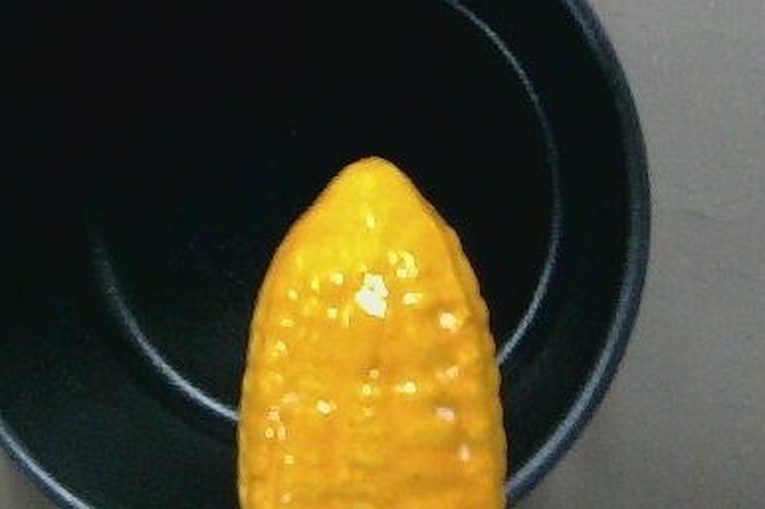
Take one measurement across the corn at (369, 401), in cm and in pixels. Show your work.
Actual size ≈ 4.0 cm
Edges: (240, 401), (500, 401)
Apparent size = 500 - 240 = 260 px
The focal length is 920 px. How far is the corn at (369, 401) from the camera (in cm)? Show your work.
Distance from the camera = focal length × actual size / apparent size = 920 × 4.0 / 260 = 14.2 cm
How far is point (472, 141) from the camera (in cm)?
27.8
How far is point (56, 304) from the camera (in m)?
0.28
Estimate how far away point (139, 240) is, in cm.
29.5
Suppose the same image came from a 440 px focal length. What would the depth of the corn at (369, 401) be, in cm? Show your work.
Distance from the camera = focal length × actual size / apparent size = 440 × 4.0 / 260 = 6.8 cm
